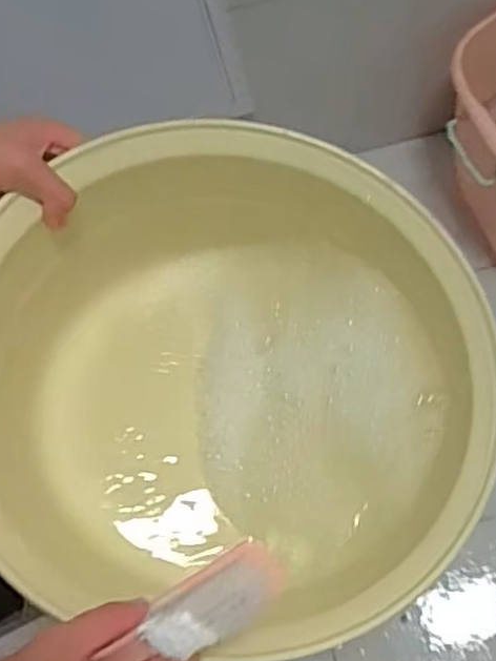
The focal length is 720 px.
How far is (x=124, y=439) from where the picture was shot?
586mm

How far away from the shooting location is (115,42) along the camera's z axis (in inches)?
38.72

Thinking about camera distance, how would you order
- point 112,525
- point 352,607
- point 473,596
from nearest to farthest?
point 352,607 → point 112,525 → point 473,596

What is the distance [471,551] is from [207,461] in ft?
1.93

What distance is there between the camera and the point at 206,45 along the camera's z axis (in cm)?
100.1

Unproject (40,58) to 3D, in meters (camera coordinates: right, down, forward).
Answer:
(-0.262, -0.347, 0.985)

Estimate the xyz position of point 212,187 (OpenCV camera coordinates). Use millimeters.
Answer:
(-25, -109, 568)

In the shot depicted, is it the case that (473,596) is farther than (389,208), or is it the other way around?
(473,596)

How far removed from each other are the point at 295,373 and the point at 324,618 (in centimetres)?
20.9

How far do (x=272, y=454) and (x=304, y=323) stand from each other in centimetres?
10.9

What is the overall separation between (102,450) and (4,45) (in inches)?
24.41

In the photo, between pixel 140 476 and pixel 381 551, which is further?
pixel 140 476

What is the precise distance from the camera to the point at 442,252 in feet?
1.75

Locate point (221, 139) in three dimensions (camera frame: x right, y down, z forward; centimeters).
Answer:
(-1.8, -13.8, 53.8)

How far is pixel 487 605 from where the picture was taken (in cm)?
96.6

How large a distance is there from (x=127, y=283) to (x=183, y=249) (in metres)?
0.05

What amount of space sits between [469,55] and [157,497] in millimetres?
970

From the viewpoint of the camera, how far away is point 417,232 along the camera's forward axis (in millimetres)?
539

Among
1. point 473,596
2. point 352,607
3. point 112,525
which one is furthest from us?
point 473,596

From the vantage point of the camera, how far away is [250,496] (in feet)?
1.84

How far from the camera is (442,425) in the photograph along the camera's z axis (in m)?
0.53

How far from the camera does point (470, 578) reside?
0.99 meters

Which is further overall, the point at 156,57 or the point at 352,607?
the point at 156,57
